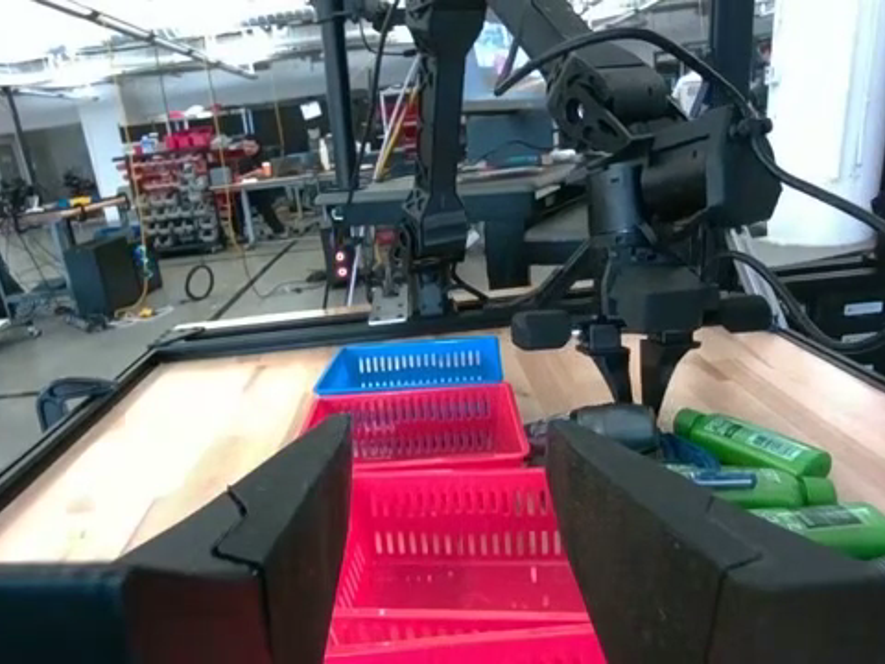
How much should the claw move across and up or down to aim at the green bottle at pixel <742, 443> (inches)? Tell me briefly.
Adjust 9.1 inches right and 6.2 inches down.
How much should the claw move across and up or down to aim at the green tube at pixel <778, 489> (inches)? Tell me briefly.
Adjust 9.2 inches right and 6.5 inches down.
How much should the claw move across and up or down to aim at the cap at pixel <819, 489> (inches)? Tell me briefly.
Adjust 10.1 inches right and 6.4 inches down.
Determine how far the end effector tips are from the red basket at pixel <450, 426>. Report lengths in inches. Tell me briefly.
16.1 inches in a straight line.
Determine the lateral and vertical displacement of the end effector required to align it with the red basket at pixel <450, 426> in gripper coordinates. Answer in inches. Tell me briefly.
Move 1.4 inches right and 7.6 inches down.
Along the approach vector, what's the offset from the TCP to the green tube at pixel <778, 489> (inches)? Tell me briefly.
8.9 inches or so.
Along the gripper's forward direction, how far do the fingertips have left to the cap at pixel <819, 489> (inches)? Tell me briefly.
Something like 8.8 inches.
